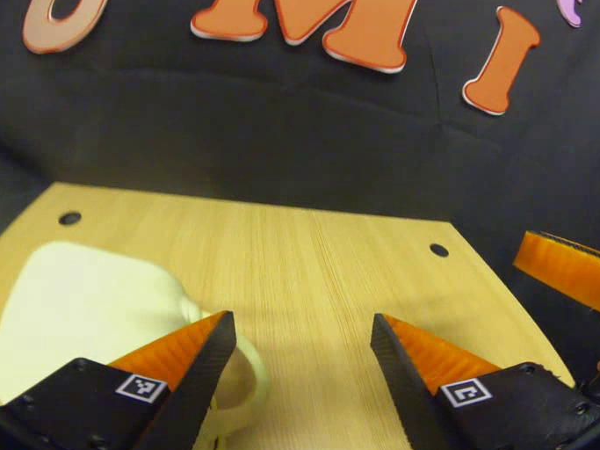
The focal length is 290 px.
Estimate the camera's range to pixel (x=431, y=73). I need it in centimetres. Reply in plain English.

The camera sees pixel (x=431, y=73) at a depth of 43.1 centimetres.

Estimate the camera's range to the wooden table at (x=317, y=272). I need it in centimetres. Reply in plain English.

The camera sees the wooden table at (x=317, y=272) at a depth of 54.4 centimetres.

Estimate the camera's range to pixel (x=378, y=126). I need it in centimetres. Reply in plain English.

The camera sees pixel (x=378, y=126) at a depth of 50.8 centimetres.

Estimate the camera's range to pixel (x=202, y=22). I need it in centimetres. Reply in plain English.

The camera sees pixel (x=202, y=22) at a depth of 31.1 centimetres.

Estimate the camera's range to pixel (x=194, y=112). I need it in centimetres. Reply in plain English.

The camera sees pixel (x=194, y=112) at a depth of 44.4 centimetres.

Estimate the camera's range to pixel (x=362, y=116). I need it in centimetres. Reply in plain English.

The camera sees pixel (x=362, y=116) at a depth of 48.6 centimetres.

